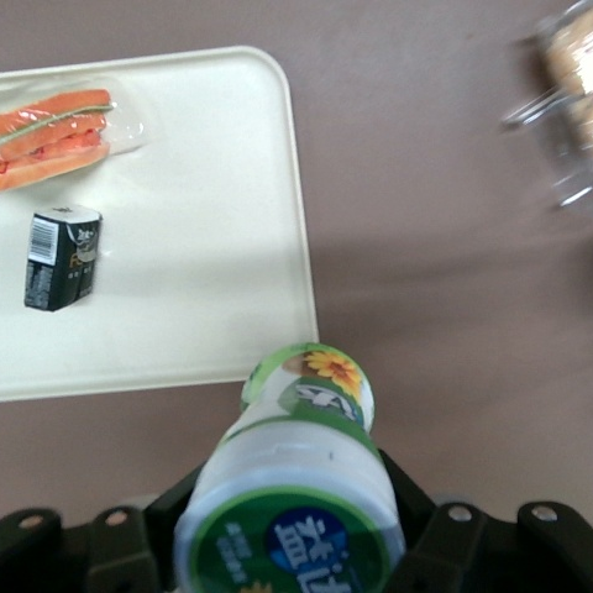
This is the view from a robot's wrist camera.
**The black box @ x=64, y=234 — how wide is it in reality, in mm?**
about 52 mm

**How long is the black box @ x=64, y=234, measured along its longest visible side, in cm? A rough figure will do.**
about 8 cm

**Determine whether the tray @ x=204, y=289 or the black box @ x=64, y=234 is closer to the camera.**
the black box

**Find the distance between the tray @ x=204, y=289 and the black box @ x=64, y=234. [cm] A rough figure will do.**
about 11 cm

